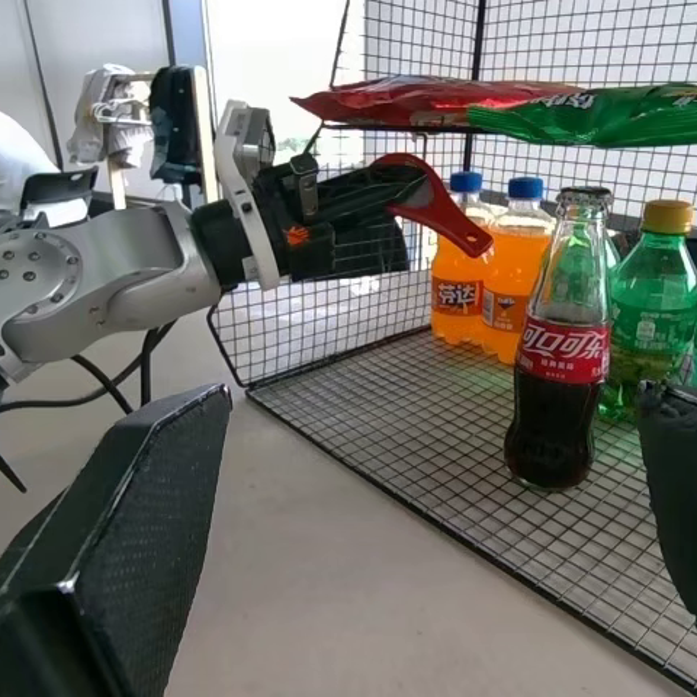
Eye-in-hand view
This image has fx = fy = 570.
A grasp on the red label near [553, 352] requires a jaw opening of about 3 centimeters.
